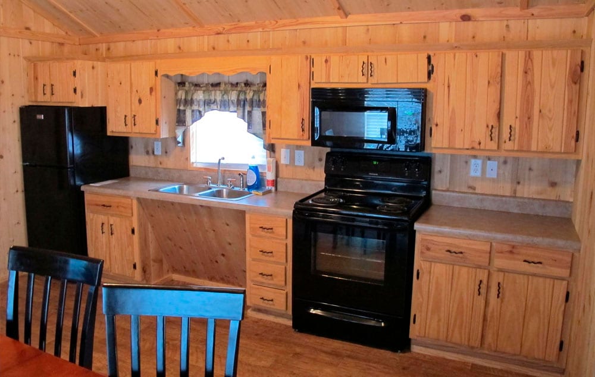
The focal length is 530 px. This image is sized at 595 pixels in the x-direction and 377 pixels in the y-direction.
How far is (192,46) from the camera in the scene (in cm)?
423

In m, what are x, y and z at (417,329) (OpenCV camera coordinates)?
(0.73, 0.86, 3.22)

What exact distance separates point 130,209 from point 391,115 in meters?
2.13

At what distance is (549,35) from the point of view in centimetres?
311

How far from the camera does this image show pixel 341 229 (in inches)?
129

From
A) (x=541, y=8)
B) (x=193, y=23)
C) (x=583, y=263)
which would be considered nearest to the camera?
(x=583, y=263)

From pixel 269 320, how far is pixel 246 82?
1.78m

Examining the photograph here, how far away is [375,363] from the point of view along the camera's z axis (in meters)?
3.16

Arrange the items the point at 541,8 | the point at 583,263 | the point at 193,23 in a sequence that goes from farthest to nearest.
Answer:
the point at 193,23
the point at 541,8
the point at 583,263

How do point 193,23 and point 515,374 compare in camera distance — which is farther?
point 193,23

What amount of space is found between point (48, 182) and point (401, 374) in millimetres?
3146

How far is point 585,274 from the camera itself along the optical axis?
2521 mm

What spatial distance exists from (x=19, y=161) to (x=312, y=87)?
2.70 metres

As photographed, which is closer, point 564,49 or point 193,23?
point 564,49

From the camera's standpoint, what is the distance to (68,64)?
4.25 m

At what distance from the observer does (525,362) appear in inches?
121

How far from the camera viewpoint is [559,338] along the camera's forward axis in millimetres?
2906

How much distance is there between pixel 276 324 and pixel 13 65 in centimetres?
303

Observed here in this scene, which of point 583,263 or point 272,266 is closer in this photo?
point 583,263

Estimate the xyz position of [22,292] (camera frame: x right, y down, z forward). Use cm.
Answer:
(-220, 84, 424)

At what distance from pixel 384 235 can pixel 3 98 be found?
3316 millimetres

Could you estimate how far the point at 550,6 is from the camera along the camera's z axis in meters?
3.05

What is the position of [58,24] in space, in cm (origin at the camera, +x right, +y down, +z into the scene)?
(-208, -143, 462)
